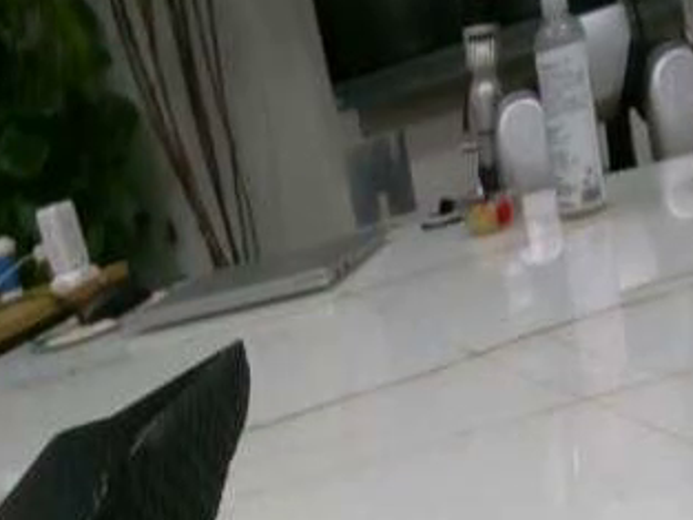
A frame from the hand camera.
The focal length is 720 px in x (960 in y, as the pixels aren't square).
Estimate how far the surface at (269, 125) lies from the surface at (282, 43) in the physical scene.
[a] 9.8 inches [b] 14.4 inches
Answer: a
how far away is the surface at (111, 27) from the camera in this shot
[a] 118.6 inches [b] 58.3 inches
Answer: a
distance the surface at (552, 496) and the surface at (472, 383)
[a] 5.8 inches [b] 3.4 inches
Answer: a
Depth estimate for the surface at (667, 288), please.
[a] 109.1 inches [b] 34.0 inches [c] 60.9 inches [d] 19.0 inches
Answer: d
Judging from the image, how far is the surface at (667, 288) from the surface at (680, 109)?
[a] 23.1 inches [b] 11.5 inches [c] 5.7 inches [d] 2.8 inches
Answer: a
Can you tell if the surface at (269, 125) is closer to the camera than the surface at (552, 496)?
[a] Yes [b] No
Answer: b
